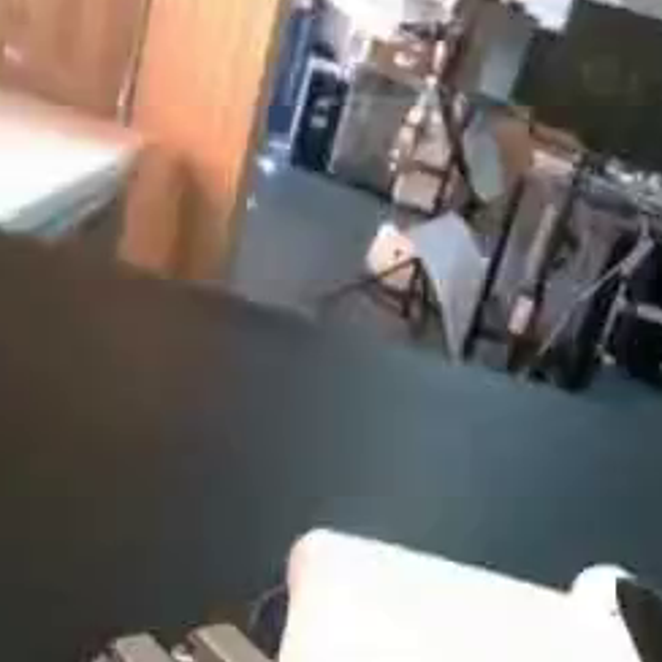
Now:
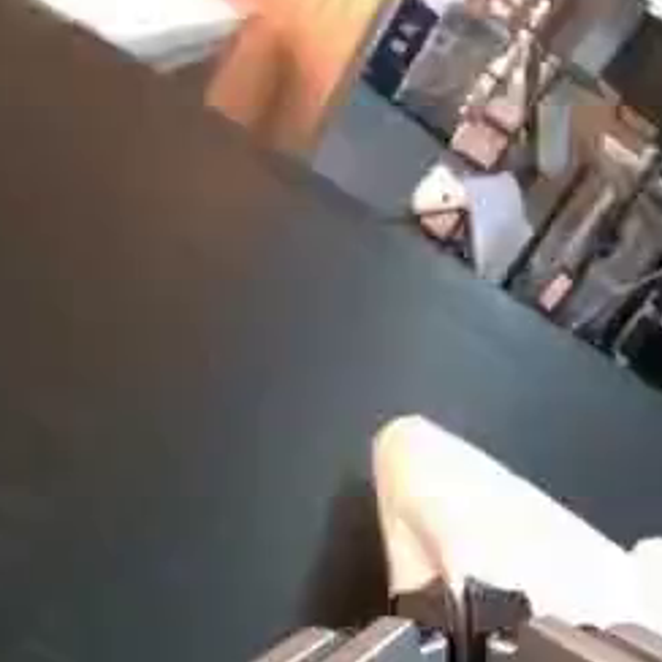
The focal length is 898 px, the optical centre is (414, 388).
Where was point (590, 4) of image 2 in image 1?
[481, 35]
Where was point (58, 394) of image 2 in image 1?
out of view
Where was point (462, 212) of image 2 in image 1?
[416, 262]
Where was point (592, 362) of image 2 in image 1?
[522, 393]
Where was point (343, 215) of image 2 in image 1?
[246, 324]
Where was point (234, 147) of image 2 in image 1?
[127, 290]
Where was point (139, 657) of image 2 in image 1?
out of view
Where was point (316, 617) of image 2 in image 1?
out of view
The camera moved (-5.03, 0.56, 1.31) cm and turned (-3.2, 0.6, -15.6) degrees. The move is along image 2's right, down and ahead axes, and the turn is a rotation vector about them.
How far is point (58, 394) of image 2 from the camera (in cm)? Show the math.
In image 1: out of view, so can't triangulate
Depth by eye ≈ 26.4 cm
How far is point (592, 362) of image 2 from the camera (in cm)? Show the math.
In image 1: (522, 393)
Lens distortion: small
Corrected for the turn = (522, 393) rotated by (3.2, -0.6, 15.6) degrees = (514, 371)
Disparity in x = 514 − 592 = -78 px
Pixels from centre = 514 − 414 = 100 px
Depth = (focal length × move right − pixels from centre × move ahead) ÷ disparity = (898 × (-5.03) − 100 × 1.31) ÷ (-78) = (-4516.94 − 131) ÷ (-78) = -4647.94 ÷ (-78) = 59.6 cm
